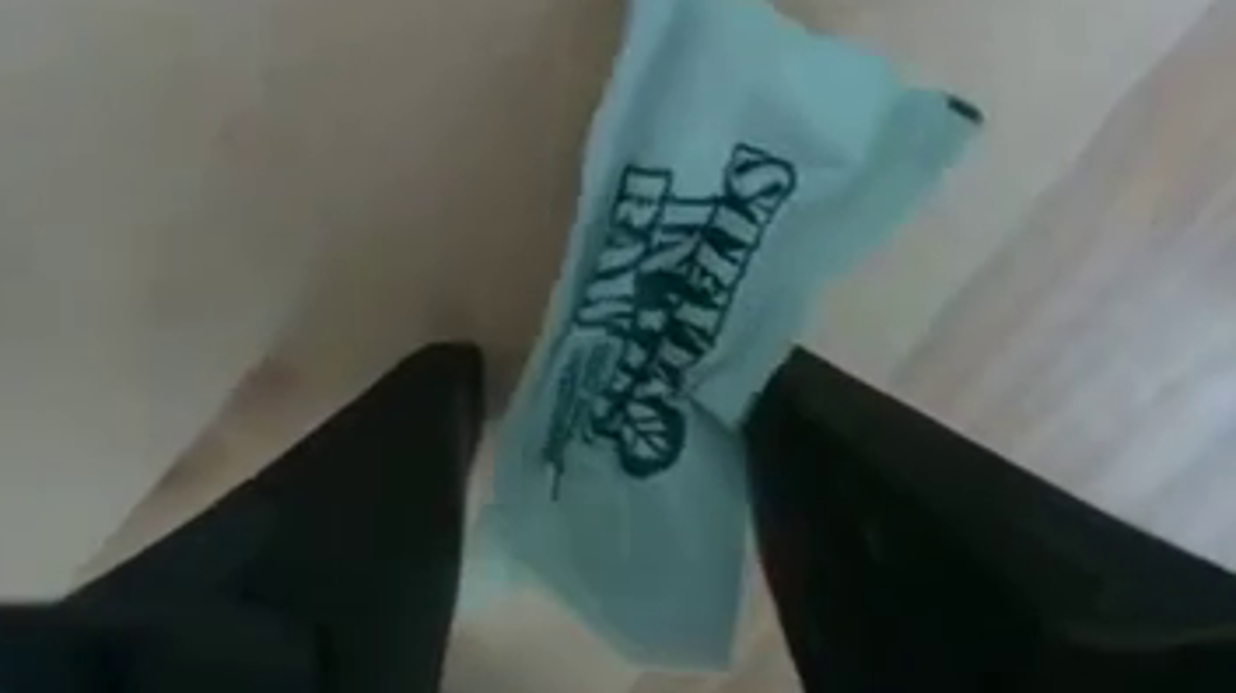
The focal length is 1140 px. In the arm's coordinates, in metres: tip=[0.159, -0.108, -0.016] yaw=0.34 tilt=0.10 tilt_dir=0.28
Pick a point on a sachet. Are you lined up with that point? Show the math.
Sachet: at (596, 568)
Going straight down, the gripper lands at: (607, 393)
Error right in the image ~ -0.004 m
Error up in the image ~ -0.008 m
Image right, in the arm's axes = (cos(yaw), sin(yaw)) = (cos(0.34), sin(0.34)) = (0.943, 0.333)
Image up, in the arm's axes = (-sin(yaw), cos(yaw)) = (-0.333, 0.943)
Move = error right * image right + error up * image up = -0.004 * (0.943, 0.333) + (-0.008) * (-0.333, 0.943) = (-0.001, -0.009) m
Target = tip + move = (0.159, -0.108) + (-0.001, -0.009) = (0.158, -0.117) m
Distance to move = sqrt((-0.001)**2 + (-0.009)**2) = 0.009 m
Lined up (within 0.02 m)? 0.009 < 0.02, so yes
